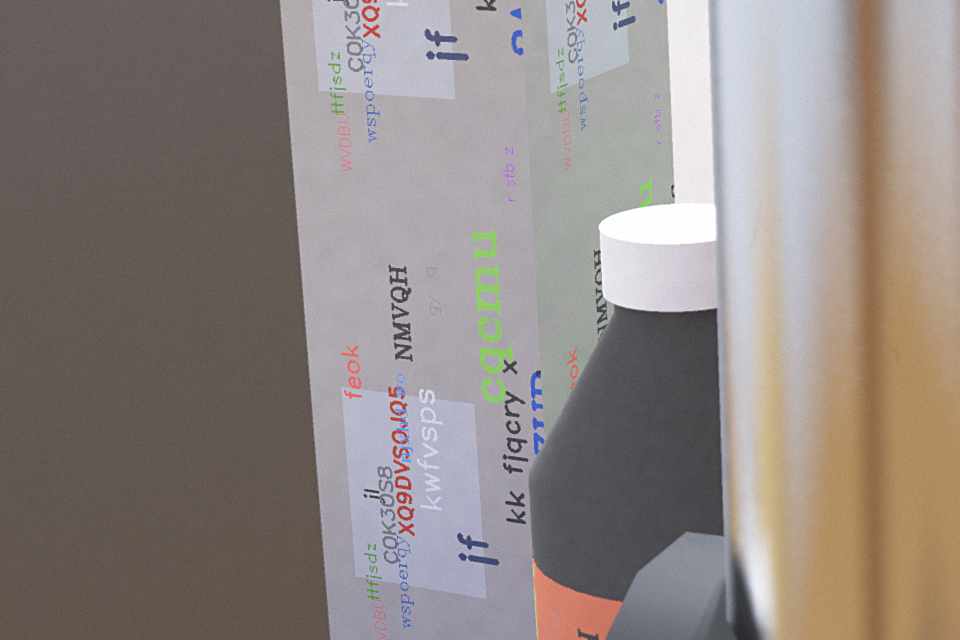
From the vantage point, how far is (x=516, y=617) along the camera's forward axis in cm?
64.8

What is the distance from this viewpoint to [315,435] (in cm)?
66.5

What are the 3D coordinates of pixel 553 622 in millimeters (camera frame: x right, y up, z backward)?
(14, -58, -528)

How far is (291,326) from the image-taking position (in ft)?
7.48

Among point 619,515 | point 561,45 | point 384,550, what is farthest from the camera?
point 384,550

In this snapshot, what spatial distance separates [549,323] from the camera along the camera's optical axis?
0.63 metres

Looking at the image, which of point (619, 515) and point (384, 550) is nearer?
point (619, 515)

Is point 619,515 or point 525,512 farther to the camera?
point 525,512

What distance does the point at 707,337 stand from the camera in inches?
20.19

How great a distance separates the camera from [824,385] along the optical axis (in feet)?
1.02

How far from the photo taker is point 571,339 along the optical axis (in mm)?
637

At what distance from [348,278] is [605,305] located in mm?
61

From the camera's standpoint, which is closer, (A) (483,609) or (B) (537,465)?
(B) (537,465)

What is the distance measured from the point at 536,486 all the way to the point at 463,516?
4.86 inches

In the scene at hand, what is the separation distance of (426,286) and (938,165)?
1.126 ft

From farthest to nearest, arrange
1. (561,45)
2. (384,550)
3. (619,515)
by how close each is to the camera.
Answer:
1. (384,550)
2. (561,45)
3. (619,515)

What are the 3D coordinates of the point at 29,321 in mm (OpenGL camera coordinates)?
(-363, -1, -2222)

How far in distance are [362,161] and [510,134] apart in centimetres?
4.1

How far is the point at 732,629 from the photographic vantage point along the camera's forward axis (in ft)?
1.11

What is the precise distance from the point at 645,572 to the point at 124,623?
2.00 metres

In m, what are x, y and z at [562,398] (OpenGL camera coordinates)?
(0.019, -0.018, -0.636)

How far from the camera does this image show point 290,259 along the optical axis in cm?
226.6

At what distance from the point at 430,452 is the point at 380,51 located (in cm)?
9.6
